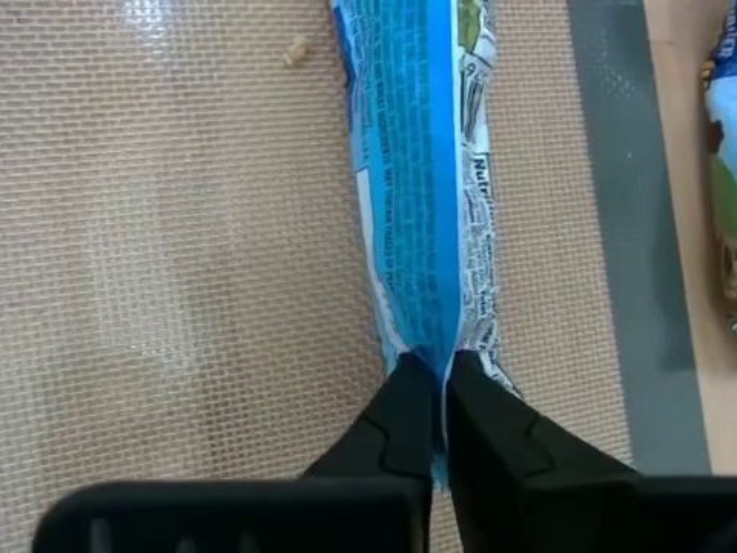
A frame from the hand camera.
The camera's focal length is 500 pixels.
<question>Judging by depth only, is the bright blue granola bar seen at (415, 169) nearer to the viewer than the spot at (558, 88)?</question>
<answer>yes</answer>
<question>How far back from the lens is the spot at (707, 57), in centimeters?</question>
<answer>about 14.9 cm</answer>
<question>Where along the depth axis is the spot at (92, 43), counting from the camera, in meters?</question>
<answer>about 0.115 m</answer>
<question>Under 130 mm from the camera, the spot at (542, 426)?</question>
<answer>yes</answer>
